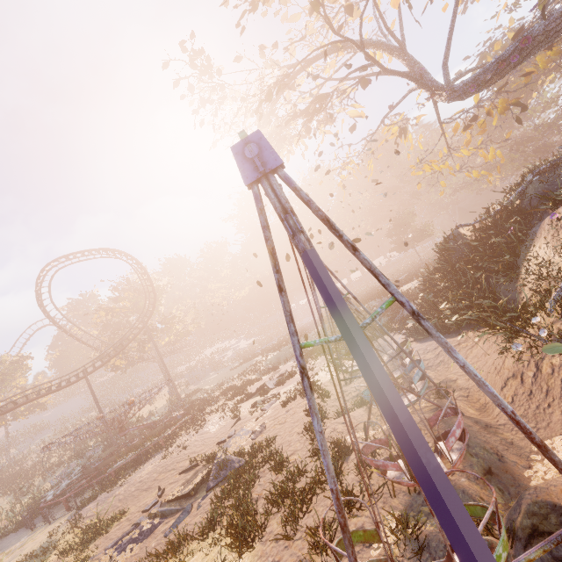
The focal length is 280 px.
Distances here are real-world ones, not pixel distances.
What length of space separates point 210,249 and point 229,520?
7489 cm

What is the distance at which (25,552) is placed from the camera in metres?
13.8

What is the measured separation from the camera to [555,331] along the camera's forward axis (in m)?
7.37

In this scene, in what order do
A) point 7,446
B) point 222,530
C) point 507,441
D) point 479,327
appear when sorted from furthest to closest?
point 7,446 → point 479,327 → point 222,530 → point 507,441

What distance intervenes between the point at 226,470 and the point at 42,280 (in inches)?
1390

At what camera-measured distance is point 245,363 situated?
40344mm

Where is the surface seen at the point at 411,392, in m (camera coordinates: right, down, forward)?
(3.71, 3.16, 7.98)

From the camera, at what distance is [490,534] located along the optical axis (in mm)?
4457

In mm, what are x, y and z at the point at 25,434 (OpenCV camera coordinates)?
(-46667, 28032, 51406)

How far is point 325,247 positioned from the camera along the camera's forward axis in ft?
246

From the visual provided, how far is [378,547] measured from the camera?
5137mm

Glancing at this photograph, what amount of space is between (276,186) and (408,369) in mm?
9674

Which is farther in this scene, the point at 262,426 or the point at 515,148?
the point at 515,148

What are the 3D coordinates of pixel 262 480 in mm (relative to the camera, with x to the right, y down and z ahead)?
(-606, 6726, 9461)

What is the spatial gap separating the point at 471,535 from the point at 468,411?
9.42 metres

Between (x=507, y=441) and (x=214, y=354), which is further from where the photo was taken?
(x=214, y=354)

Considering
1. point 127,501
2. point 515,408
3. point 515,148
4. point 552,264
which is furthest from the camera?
point 515,148

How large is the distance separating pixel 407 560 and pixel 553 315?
7019 mm

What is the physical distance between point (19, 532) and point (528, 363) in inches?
1185

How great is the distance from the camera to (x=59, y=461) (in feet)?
120

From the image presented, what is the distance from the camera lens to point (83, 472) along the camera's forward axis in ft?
68.5

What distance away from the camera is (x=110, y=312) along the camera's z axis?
42.2 m

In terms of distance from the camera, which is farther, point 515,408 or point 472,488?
point 515,408
